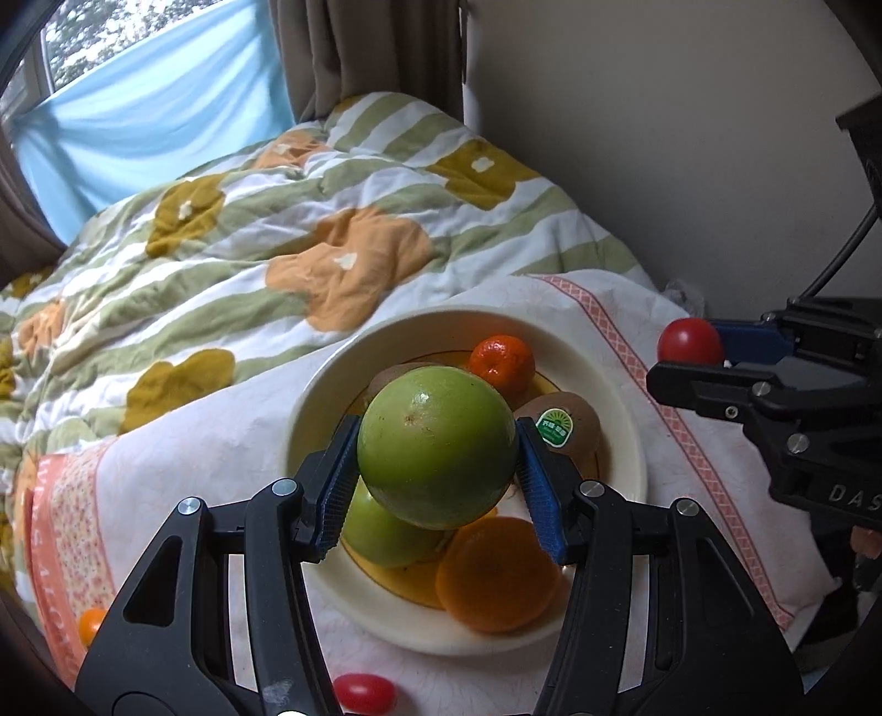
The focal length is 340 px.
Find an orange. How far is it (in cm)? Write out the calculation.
Position in the image: (503, 361)
Edge pixels: (480, 343), (530, 382)
Size in the image = sqrt((530 - 480)**2 + (382 - 343)**2) = 63 px
True size ~ 3.7 cm
Depth = focal length * true size / size in the image = 340 * 3.7 / 63 = 20.0 cm
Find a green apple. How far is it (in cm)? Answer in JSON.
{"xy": [436, 436], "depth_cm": 8.3}
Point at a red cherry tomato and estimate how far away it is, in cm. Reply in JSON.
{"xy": [687, 339], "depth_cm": 10.3}
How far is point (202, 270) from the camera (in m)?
0.515
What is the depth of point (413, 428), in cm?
8.4
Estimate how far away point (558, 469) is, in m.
0.082
